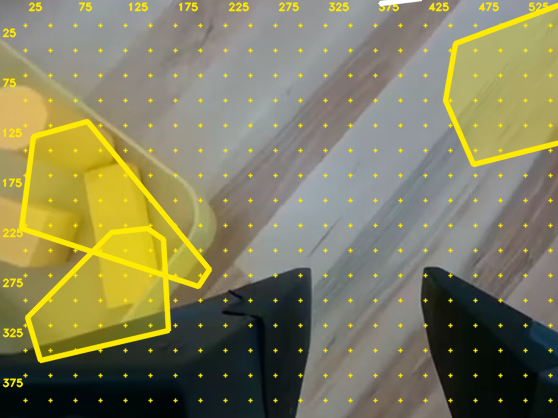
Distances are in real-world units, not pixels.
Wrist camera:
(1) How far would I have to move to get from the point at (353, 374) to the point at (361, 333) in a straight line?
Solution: 2.3 cm
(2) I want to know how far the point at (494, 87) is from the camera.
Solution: 23.8 cm
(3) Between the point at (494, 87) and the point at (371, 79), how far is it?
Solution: 7.3 cm
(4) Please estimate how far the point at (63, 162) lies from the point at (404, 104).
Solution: 18.6 cm
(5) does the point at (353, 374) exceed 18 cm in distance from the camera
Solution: yep
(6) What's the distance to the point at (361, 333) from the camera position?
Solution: 23.2 cm
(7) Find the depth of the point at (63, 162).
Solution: 22.7 cm
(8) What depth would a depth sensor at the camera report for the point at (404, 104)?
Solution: 24.3 cm
